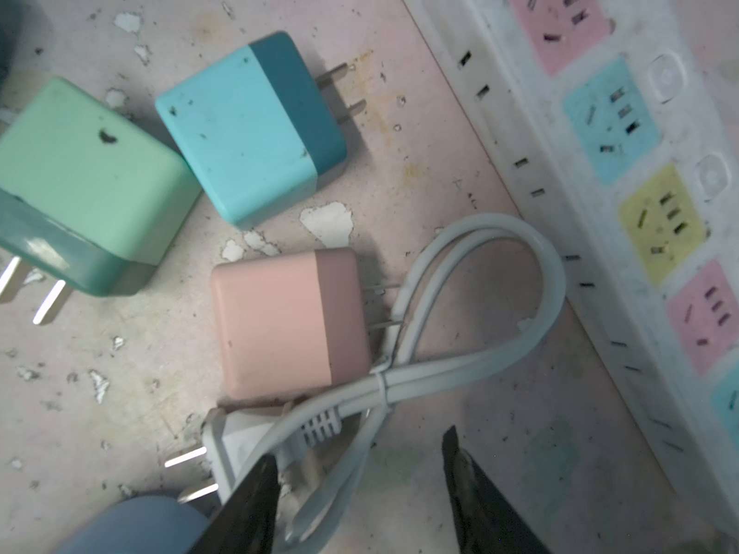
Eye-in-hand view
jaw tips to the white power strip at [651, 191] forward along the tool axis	0.06 m
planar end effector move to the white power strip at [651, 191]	right by 0.11 m, up by 0.06 m
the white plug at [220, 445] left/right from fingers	left by 0.05 m
